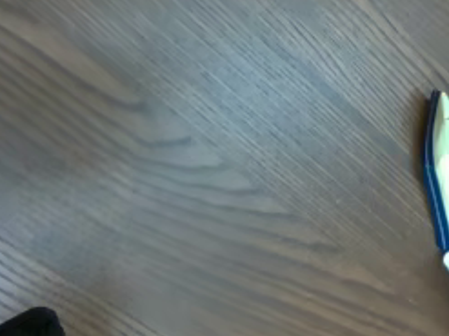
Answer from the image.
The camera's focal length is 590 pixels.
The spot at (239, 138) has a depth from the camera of 427 millimeters.
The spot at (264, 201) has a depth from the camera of 438 millimeters.
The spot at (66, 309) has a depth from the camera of 427 millimeters.
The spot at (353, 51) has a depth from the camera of 430 millimeters.
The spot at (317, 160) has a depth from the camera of 440 millimeters.
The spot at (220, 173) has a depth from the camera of 429 millimeters.
